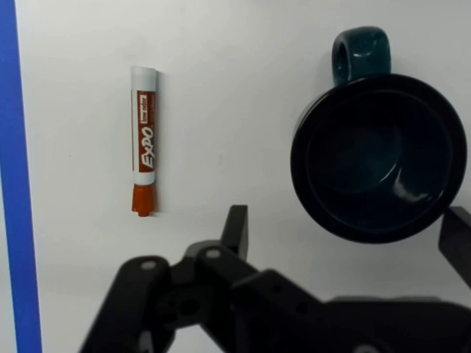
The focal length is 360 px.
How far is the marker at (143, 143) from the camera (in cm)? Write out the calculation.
Physical size ≈ 12.2 cm
Opposite edges: (143, 67), (143, 216)
Size in pixels = 216 − 67 = 149 px
Distance = focal length × physical size / size in pixels = 360 × 12.2 / 149 = 29.5 cm
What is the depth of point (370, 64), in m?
0.209
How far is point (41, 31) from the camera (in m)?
0.281
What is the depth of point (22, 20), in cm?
27.9
